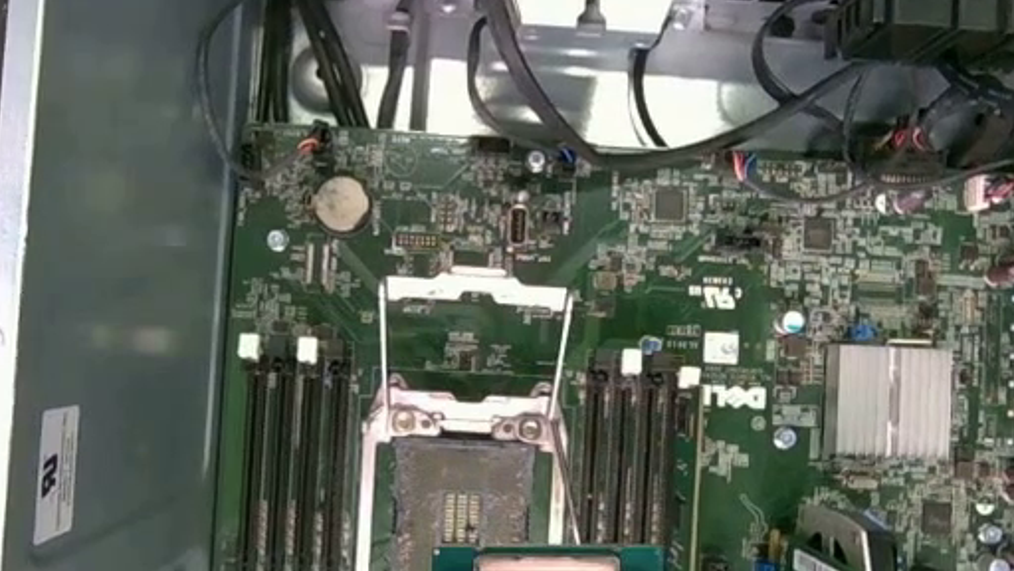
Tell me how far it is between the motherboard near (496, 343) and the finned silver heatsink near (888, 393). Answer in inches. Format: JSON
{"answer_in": 5.8}
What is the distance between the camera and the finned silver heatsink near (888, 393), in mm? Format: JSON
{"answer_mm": 289}
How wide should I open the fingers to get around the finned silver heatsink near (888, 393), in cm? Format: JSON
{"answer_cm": 4.7}
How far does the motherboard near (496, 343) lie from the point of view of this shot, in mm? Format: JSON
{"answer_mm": 295}
